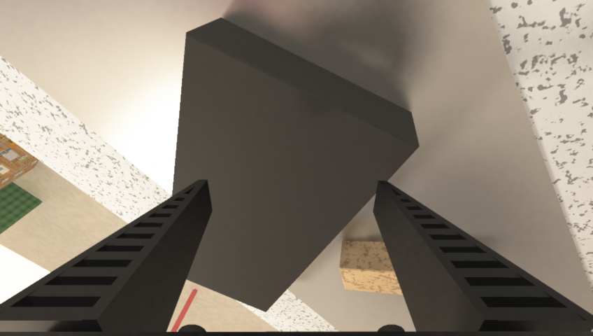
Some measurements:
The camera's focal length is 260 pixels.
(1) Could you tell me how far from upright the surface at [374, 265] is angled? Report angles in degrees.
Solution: Approx. 0 degrees.
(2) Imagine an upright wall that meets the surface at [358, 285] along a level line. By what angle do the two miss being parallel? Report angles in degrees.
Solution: Approx. 90 degrees.
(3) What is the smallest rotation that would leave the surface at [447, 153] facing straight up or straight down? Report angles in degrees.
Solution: Approx. 0 degrees.
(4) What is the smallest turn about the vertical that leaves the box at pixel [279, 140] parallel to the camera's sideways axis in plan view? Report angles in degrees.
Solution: Approx. 68 degrees.
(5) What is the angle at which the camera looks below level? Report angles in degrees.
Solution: Approx. 49 degrees.
